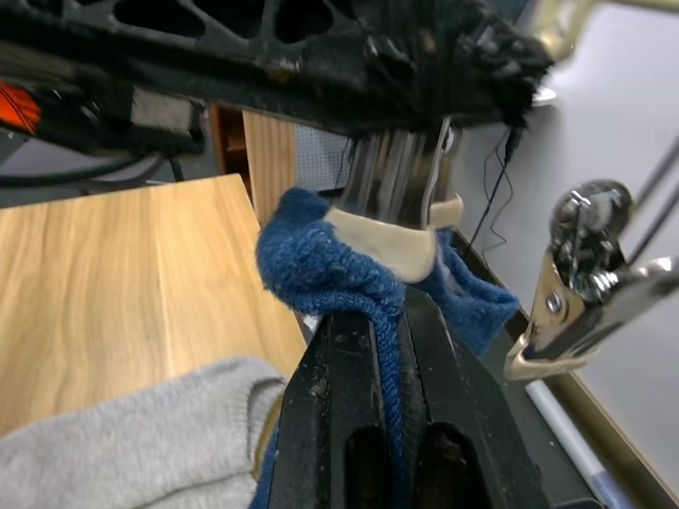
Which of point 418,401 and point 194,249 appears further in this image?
point 194,249

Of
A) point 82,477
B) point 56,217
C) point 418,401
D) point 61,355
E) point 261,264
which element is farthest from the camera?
point 56,217

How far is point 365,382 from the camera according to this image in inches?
2.48

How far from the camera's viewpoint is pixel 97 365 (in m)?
0.297

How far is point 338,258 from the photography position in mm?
77

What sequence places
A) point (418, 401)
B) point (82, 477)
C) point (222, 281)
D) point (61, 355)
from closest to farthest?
point (418, 401), point (82, 477), point (61, 355), point (222, 281)

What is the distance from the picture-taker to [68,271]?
0.367m

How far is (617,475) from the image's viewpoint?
0.875 metres

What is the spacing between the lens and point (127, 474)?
9.15 inches

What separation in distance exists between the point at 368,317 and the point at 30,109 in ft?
0.257

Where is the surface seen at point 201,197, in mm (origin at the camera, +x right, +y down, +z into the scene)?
(-156, -59, 462)

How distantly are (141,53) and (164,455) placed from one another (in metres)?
0.244

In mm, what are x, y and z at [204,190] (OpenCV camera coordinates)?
(-156, -69, 473)

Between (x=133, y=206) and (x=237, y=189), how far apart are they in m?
0.112

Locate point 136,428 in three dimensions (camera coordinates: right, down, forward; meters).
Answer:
(-0.127, 0.111, 0.254)

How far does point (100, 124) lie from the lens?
0.082 metres

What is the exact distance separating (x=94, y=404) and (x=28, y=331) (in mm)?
100

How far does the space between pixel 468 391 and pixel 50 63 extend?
86 mm

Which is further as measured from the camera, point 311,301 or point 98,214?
point 98,214

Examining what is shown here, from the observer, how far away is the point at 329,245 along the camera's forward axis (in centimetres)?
7.7

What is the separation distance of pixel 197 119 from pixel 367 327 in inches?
2.47

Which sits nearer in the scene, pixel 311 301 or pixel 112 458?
pixel 311 301

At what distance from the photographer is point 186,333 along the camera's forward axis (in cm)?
32.2
